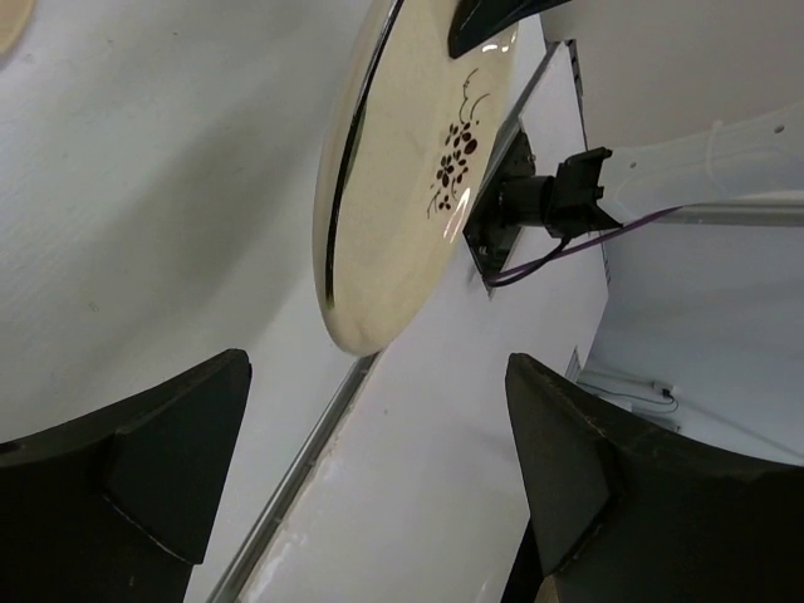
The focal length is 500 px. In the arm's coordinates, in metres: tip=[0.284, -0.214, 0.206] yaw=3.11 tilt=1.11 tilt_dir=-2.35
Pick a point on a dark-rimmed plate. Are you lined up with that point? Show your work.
Dark-rimmed plate: pixel (391, 190)
Spot straight below the gripper: (95, 301)
Offset right in the picture ~ 0.041 m
Offset up in the picture ~ 0.053 m
Picture right, in the arm's axes = (cos(yaw), sin(yaw)) = (cos(3.11), sin(3.11)) = (-1.000, 0.032)
Picture up, in the arm's axes = (-sin(yaw), cos(yaw)) = (-0.032, -1.000)
Move = offset right * picture right + offset up * picture up = 0.041 * (-1.000, 0.032) + 0.053 * (-0.032, -1.000) = (-0.043, -0.052) m
Target = tip + move = (0.284, -0.214) + (-0.043, -0.052) = (0.241, -0.266) m
Distance to move = sqrt((-0.043)**2 + (-0.052)**2) = 0.067 m
Lined up (within 0.02 m)? 0.067 >= 0.02, so no
